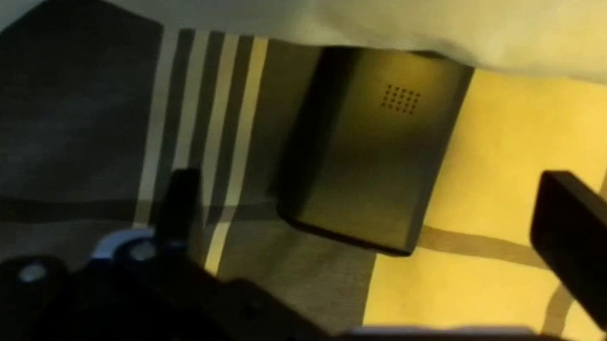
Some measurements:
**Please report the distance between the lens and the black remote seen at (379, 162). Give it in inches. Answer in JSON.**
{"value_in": 8.3}

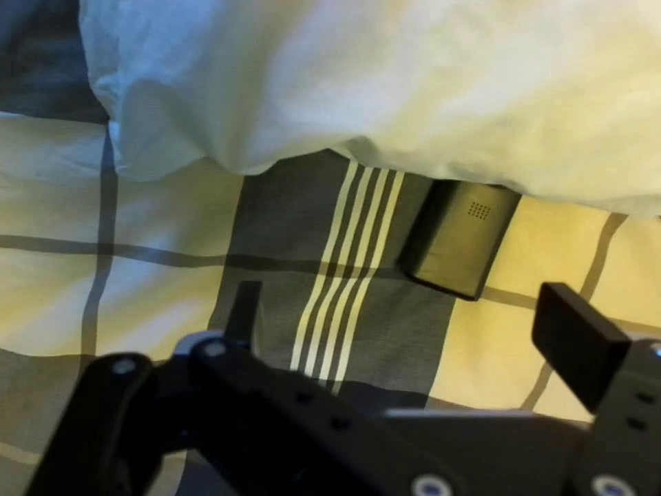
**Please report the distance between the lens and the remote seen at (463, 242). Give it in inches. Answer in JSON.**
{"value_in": 12.2}

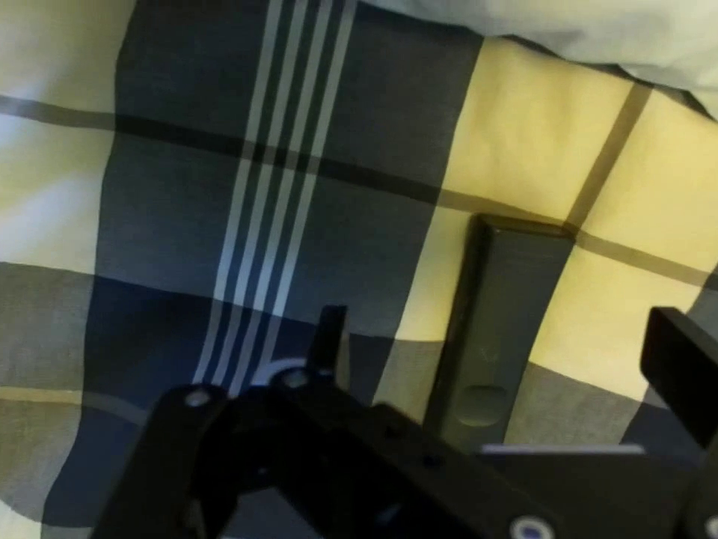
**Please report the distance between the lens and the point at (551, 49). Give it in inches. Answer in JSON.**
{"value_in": 9.9}

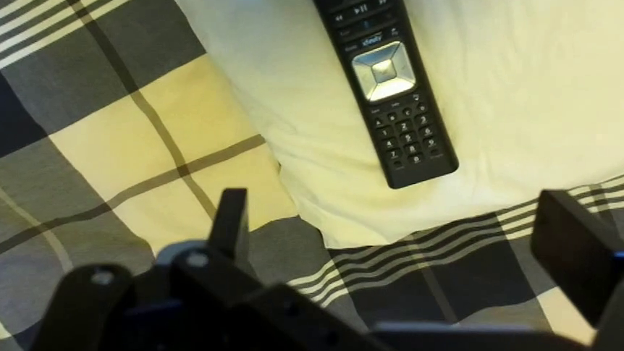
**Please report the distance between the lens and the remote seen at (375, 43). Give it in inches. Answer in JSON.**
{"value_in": 12.3}

